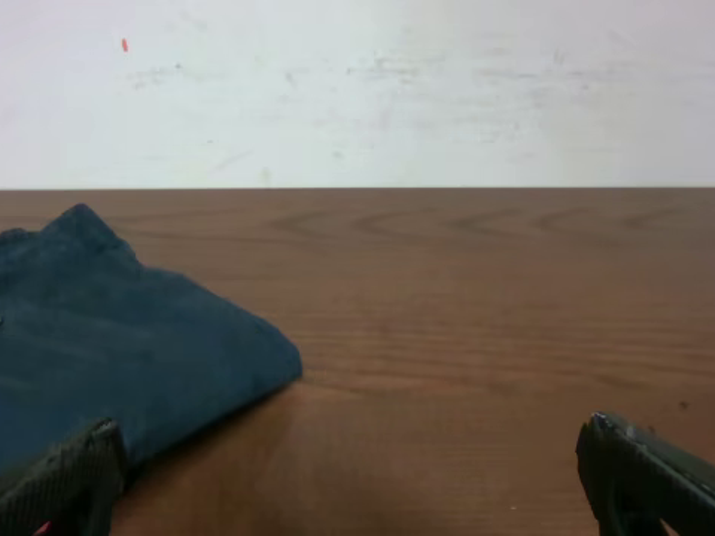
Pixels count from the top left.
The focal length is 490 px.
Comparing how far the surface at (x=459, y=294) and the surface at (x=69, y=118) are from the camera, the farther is the surface at (x=69, y=118).
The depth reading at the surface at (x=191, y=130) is 0.564m.
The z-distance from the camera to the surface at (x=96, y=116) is 0.550m.
